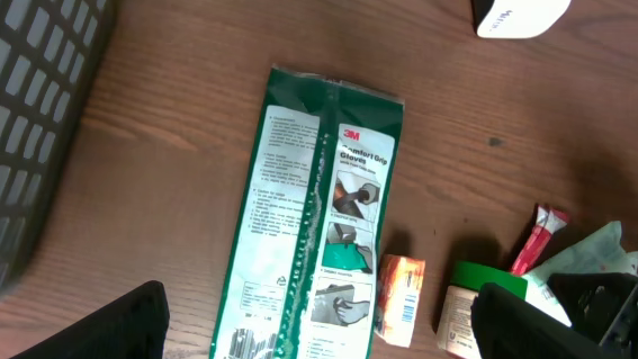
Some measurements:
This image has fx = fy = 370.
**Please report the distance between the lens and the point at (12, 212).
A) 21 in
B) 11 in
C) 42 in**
B)

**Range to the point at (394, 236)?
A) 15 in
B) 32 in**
A)

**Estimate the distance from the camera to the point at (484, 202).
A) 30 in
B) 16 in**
B)

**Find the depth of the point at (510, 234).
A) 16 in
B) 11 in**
A)

